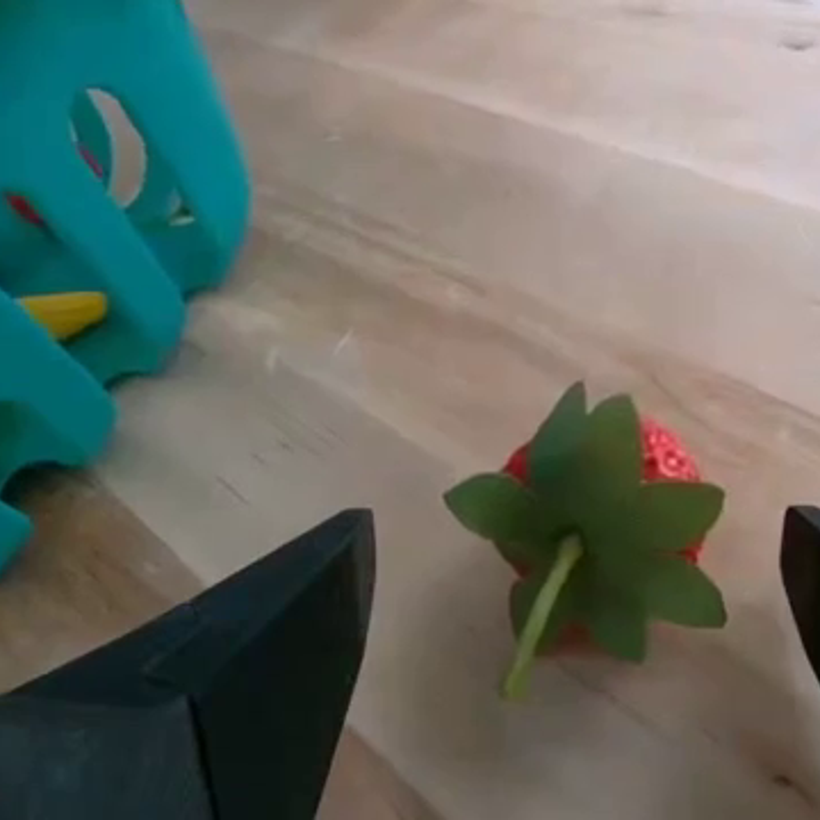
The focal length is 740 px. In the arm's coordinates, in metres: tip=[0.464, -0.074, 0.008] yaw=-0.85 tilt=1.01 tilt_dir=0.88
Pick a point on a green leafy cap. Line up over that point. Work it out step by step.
Green leafy cap: at (588, 536)
Going straight down, the gripper lands at: (590, 537)
Error right in the picture ~ 0.001 m
Error up in the picture ~ -0.005 m
Picture right, in the arm's axes = (cos(yaw), sin(yaw)) = (cos(-0.85), sin(-0.85)) = (0.660, -0.751)
Picture up, in the arm's axes = (-sin(yaw), cos(yaw)) = (0.751, 0.660)
Move = error right * picture right + error up * picture up = 0.001 * (0.660, -0.751) + (-0.005) * (0.751, 0.660) = (-0.003, -0.004) m
New position = tip + move = (0.464, -0.074) + (-0.003, -0.004) = (0.461, -0.078) m
Length of the move = sqrt((-0.003)**2 + (-0.004)**2) = 0.005 m
Lined up before the move (within 0.02 m)? 0.005 < 0.02, so yes
